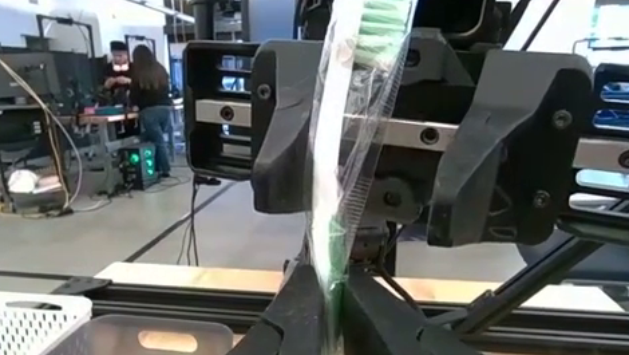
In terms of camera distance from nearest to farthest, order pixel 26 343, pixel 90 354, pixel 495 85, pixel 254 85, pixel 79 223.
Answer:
1. pixel 495 85
2. pixel 254 85
3. pixel 90 354
4. pixel 26 343
5. pixel 79 223

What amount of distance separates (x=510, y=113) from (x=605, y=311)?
50.1 centimetres

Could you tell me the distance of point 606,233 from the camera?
0.487ft

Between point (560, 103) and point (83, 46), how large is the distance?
5.433 metres

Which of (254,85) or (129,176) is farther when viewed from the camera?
(129,176)

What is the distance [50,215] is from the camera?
12.111ft

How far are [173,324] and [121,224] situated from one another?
3.426 m

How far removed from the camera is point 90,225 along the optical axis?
341.7cm

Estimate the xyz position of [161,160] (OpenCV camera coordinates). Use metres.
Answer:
(-1.702, -0.190, 4.733)

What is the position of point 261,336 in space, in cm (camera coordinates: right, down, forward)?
(-0.9, 2.6, 6.8)

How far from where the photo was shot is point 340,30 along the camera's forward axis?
9.7 centimetres

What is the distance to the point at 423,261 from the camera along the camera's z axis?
2.581m

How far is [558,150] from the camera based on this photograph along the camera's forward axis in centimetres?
14.1

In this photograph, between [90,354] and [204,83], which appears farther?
[90,354]

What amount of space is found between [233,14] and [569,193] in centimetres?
104.1

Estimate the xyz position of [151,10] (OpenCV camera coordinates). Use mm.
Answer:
(-1791, -1831, 4771)

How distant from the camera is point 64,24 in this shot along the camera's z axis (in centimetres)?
466.1

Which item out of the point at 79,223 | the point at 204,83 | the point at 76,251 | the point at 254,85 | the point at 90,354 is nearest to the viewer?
the point at 254,85

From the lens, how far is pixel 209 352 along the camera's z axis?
0.362 m

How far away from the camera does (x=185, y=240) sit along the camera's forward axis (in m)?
3.130

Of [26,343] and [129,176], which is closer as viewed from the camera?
[26,343]

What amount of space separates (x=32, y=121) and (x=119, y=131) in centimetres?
81.8

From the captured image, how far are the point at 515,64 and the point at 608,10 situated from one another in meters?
5.112
